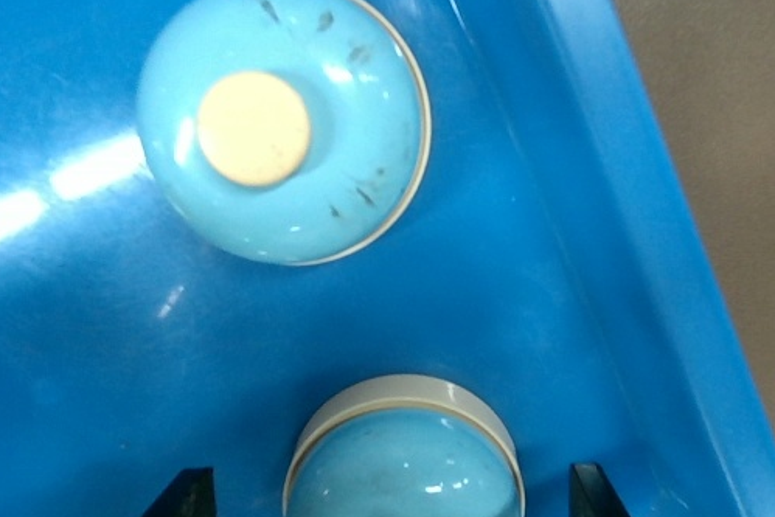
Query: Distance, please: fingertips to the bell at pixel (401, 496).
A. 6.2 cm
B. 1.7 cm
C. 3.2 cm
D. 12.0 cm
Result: C.
